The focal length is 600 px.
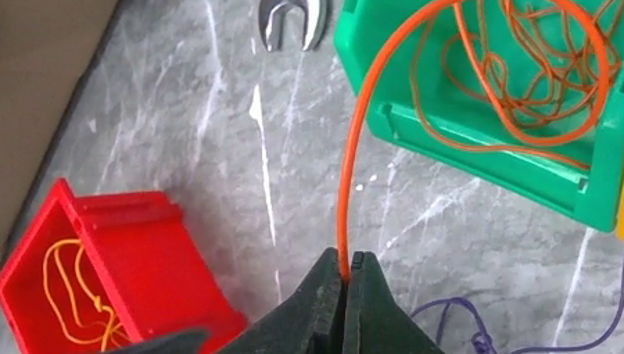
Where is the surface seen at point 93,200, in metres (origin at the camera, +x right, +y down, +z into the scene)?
(-0.134, 0.015, 0.388)

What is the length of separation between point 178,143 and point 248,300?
0.121 metres

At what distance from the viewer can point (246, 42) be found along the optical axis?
38.7 centimetres

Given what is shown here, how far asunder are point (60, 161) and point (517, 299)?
0.400m

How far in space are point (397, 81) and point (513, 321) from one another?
0.421 feet

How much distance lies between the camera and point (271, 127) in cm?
37.7

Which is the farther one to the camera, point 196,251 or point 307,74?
point 196,251

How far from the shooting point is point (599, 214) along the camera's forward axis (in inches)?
8.59

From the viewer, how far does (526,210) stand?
0.277 m

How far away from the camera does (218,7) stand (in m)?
0.401

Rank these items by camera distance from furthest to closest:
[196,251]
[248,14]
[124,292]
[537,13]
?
[196,251] → [248,14] → [124,292] → [537,13]

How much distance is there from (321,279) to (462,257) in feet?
0.649

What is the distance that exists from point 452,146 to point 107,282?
216 mm

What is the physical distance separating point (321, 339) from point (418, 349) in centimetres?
1.4

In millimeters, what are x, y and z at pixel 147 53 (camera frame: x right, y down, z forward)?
(-117, -89, 449)

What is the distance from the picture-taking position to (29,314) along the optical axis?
42.8 cm

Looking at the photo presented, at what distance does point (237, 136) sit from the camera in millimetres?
395

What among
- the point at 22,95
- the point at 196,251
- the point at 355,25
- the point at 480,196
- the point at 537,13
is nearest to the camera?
the point at 355,25

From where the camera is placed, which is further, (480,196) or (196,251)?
(196,251)

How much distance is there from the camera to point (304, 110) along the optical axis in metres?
0.360

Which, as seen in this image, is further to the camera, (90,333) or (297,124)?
(90,333)

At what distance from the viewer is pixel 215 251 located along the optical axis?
413 mm

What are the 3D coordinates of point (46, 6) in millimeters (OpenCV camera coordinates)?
(-174, -113, 417)
